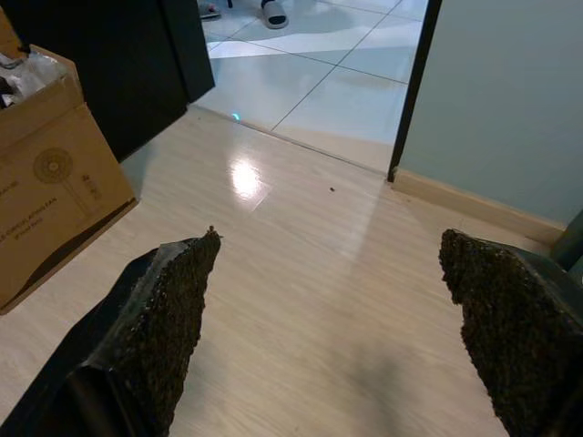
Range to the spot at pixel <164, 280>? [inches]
2.9 in.
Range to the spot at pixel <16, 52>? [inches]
31.5 in.
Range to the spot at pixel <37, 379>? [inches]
2.4 in.
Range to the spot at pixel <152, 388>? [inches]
2.7 in.
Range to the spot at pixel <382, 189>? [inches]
41.4 in.
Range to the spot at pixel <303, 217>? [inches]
39.5 in.
